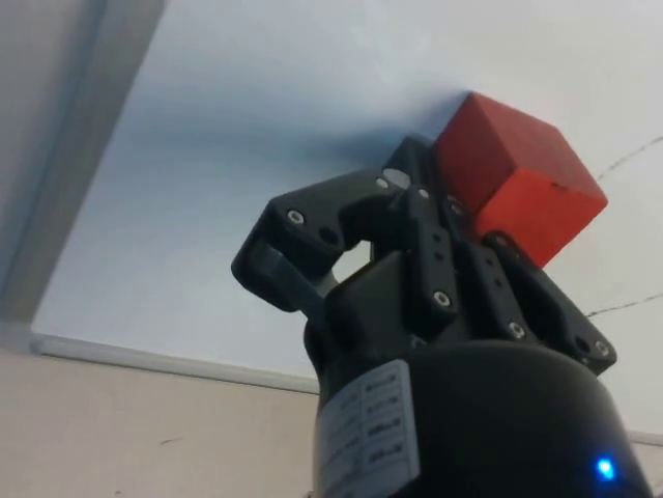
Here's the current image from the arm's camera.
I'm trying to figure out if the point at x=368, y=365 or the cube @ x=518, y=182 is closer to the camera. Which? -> point at x=368, y=365
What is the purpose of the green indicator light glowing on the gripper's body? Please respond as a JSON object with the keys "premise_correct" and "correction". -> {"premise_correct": false, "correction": "The glowing light on the gripper's body is blue, not green, and its purpose cannot be determined from the photograph."}
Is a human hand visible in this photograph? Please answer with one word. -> No
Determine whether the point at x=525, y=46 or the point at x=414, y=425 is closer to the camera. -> point at x=414, y=425
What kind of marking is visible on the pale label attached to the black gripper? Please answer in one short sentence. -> The label bears several rows of small dark printed text.
